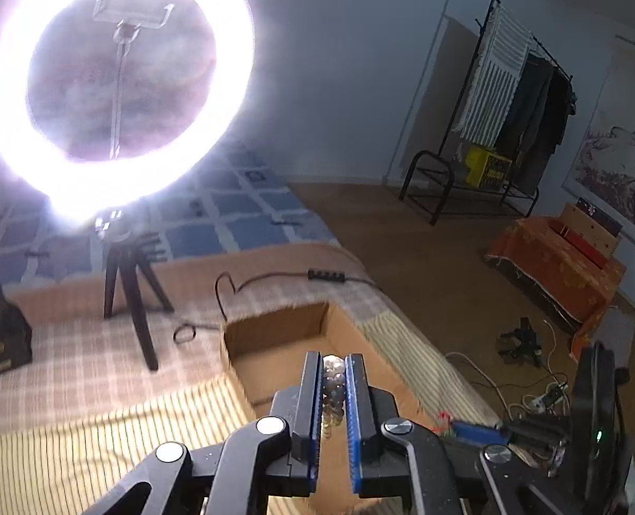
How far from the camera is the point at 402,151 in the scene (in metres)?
2.119

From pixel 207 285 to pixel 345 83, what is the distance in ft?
5.114

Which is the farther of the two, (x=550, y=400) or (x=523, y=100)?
(x=523, y=100)

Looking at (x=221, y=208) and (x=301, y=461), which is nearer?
(x=301, y=461)

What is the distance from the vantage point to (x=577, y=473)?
11.1 cm

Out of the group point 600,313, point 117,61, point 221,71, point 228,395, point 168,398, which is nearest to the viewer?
point 117,61

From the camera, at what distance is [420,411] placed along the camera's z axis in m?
0.330

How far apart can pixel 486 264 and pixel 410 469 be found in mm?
1769

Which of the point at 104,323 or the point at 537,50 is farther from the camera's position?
the point at 537,50

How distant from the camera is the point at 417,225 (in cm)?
177.7

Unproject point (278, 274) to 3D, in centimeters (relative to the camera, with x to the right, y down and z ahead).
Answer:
(-7.0, 3.0, 58.5)

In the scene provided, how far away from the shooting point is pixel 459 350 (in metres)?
0.999

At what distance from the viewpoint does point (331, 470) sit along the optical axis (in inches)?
11.82

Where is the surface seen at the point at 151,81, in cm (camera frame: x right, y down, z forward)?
(-15.3, -16.4, 23.8)

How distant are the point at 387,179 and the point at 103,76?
214.9 cm

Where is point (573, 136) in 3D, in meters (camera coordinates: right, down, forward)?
(2.400, -1.212, 2.207)

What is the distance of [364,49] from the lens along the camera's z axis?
1.541m

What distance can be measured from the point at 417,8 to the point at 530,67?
0.839 metres

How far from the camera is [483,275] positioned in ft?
4.873

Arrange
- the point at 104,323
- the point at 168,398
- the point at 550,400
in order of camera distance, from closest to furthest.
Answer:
1. the point at 168,398
2. the point at 104,323
3. the point at 550,400

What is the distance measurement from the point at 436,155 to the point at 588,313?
3.947 ft

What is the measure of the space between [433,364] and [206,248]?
0.475 m

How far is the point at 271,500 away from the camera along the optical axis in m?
0.262
